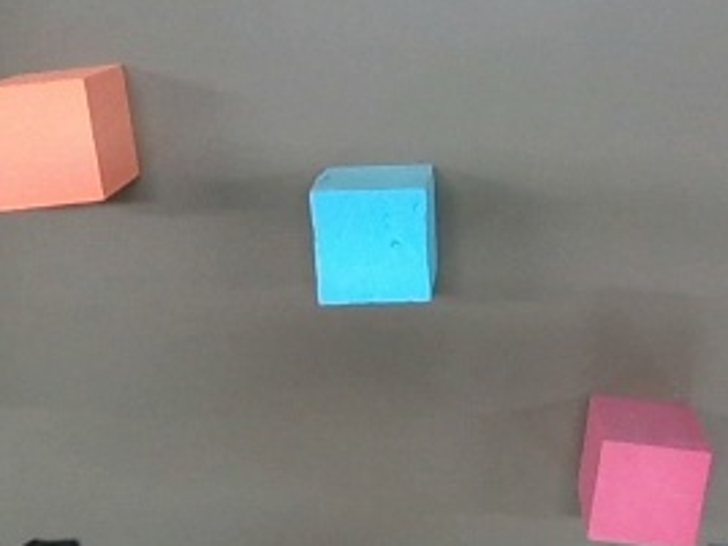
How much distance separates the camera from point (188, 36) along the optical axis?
1.868ft

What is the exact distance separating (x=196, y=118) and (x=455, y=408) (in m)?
0.22

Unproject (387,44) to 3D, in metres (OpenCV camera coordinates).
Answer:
(0.013, -0.123, 0.559)

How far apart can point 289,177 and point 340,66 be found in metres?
0.07

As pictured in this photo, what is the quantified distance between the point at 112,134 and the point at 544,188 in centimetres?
23.2

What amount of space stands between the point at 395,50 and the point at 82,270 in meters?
0.22

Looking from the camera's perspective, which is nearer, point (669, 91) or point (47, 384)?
point (669, 91)

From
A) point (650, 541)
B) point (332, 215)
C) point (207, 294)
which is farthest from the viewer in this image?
point (207, 294)

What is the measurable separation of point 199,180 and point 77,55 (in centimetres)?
9.4

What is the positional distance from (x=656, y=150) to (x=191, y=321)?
27.9 centimetres

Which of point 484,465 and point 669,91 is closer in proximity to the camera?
point 669,91

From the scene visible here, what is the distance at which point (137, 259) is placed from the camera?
0.61m

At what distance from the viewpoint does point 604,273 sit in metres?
0.59

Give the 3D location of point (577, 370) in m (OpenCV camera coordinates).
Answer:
(0.123, 0.056, 0.605)

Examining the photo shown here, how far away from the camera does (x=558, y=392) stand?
61.0cm

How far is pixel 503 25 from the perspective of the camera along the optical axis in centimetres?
55.0

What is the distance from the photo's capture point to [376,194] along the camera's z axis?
52.1 cm

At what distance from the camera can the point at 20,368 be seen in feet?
2.09

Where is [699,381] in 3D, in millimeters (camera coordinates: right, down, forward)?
(194, 63, 600)

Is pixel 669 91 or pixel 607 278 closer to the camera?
pixel 669 91

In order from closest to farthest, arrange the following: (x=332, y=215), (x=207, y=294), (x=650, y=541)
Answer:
1. (x=332, y=215)
2. (x=650, y=541)
3. (x=207, y=294)

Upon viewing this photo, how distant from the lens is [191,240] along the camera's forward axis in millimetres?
604

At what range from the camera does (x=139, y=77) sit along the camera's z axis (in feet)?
1.90
